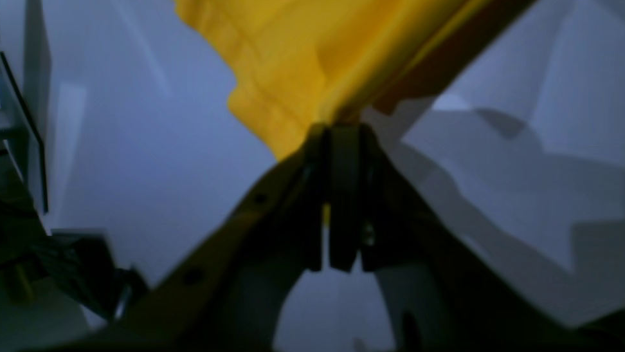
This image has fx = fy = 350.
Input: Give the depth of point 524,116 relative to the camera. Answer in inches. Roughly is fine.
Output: 4 in or so.
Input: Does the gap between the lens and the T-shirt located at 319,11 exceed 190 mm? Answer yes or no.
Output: no
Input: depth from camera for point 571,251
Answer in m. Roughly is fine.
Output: Depth: 0.09 m.
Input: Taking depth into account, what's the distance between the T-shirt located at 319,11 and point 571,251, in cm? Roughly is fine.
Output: Around 12 cm.
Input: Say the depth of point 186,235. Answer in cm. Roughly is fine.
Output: Its depth is about 31 cm.
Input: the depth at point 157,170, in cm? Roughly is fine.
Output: 31 cm, roughly.
